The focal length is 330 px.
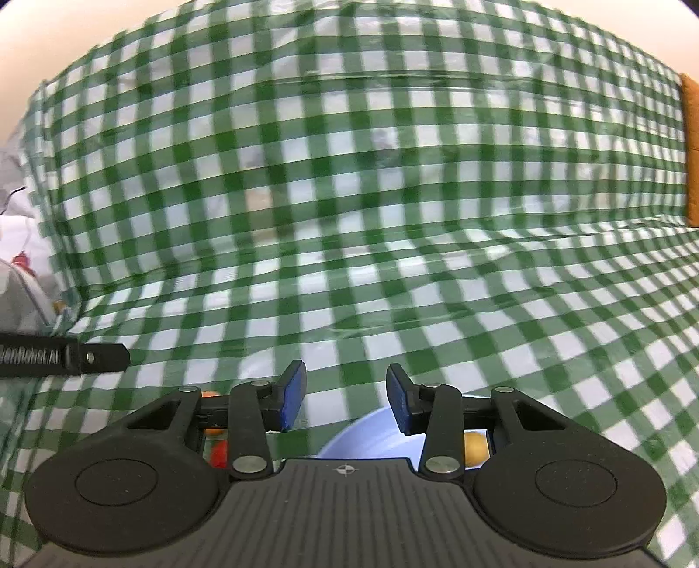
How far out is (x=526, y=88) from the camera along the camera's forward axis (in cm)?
38.5

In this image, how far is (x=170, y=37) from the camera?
0.306 m

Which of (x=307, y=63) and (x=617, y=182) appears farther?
(x=617, y=182)

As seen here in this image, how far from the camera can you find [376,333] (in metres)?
0.324

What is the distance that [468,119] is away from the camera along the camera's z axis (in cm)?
40.4

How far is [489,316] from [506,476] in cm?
30.1

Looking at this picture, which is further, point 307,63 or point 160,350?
point 307,63

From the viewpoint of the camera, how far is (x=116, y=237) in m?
0.402

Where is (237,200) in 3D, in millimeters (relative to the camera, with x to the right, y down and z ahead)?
(-151, -126, 421)

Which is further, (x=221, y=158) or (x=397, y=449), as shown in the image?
(x=221, y=158)

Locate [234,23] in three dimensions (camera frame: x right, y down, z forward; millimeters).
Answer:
(-155, -370, 316)

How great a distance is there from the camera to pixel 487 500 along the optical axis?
4.5 cm

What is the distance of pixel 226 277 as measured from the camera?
42.7 cm

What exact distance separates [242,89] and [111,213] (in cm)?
26.4

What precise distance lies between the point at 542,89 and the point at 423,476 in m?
0.582

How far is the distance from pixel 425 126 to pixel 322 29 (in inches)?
8.01

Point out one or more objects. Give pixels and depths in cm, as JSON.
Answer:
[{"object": "checked cloth", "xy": [350, 219], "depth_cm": 45.6}, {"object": "single blue plate", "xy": [371, 436], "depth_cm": 22.1}, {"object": "yellow fruit", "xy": [475, 445], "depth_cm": 18.9}]

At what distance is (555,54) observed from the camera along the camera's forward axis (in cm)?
36.2
